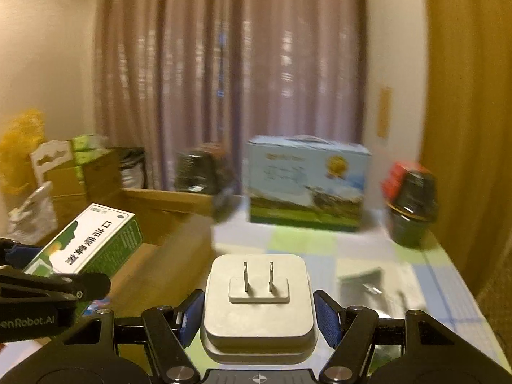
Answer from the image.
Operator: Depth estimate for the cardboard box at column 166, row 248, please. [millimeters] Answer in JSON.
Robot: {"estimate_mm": 338}
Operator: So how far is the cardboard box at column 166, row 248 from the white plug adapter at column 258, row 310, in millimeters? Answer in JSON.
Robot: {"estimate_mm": 251}
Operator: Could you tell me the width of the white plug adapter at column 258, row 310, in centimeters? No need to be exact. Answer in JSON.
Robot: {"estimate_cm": 5}
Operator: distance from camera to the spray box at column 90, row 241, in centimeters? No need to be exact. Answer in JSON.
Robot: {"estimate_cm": 17}
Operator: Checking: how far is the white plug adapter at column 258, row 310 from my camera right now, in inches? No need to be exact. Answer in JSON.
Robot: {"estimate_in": 5}
